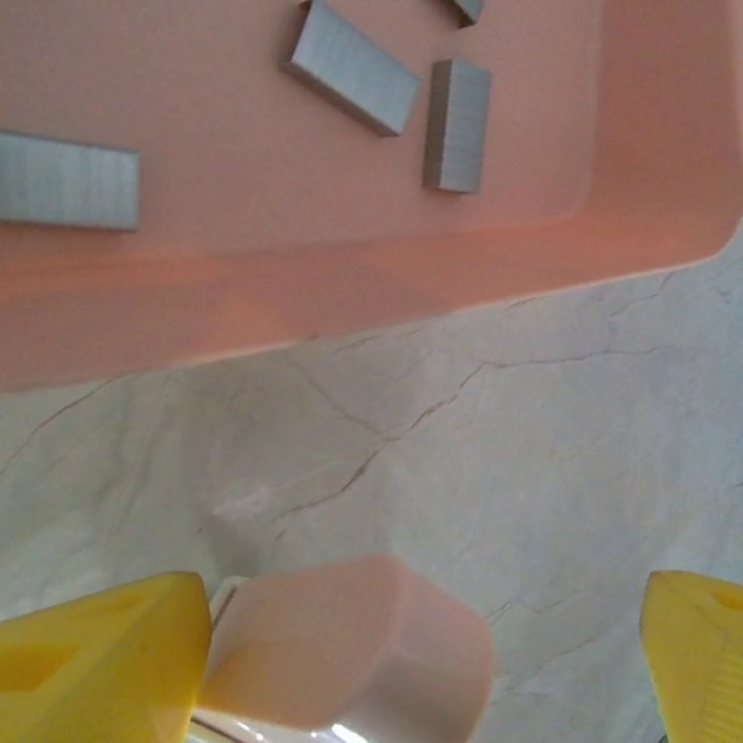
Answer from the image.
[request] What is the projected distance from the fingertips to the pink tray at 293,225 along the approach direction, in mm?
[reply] 53 mm
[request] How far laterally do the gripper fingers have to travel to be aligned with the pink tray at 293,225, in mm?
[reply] 26 mm left
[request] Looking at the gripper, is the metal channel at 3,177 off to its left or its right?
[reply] Left
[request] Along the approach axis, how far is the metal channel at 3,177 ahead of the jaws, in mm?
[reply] 20 mm
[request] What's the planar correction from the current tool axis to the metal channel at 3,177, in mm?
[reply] 59 mm left and 60 mm up
